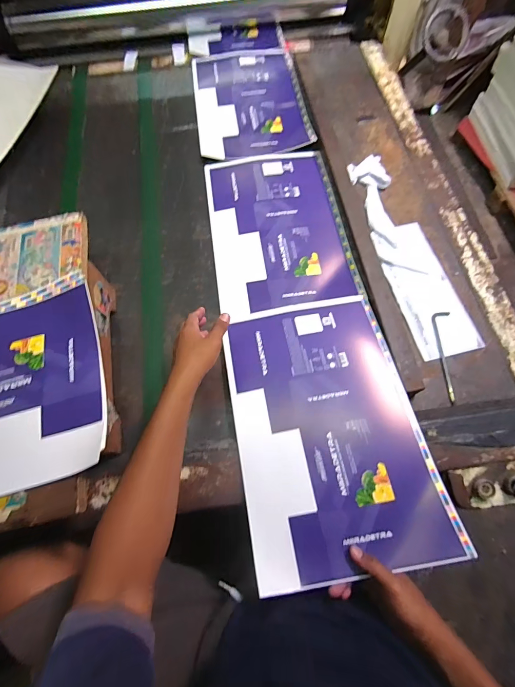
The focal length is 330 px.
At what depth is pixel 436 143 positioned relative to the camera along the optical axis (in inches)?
77.55

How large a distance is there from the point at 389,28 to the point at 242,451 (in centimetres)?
126.1

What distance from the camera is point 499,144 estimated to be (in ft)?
5.414

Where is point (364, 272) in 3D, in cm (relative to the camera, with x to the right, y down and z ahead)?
(21.4, -14.0, 64.9)

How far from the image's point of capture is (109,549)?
339 millimetres

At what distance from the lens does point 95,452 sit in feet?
1.352

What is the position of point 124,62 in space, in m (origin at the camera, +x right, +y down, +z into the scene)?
(-0.403, -0.853, 0.992)

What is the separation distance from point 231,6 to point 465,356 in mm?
1249

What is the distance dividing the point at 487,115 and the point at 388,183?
1544 millimetres

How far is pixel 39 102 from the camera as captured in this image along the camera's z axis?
0.794 metres

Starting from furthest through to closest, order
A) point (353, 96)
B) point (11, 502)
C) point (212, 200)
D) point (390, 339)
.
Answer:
point (353, 96), point (212, 200), point (390, 339), point (11, 502)

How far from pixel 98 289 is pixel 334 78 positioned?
2.932 feet

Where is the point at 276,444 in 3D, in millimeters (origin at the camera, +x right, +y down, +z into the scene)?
(30, 163, 528)

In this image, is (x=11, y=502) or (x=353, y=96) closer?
(x=11, y=502)

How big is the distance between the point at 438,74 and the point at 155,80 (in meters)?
1.874

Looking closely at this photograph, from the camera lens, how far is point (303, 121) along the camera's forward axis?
867 mm

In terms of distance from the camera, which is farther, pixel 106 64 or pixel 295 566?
pixel 106 64

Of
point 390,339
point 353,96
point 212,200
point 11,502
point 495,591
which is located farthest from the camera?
point 495,591

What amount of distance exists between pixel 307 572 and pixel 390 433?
23.4 centimetres

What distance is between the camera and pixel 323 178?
0.784m

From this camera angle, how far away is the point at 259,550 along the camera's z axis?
0.465m

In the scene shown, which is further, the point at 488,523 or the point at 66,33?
the point at 488,523

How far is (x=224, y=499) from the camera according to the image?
50.9 centimetres
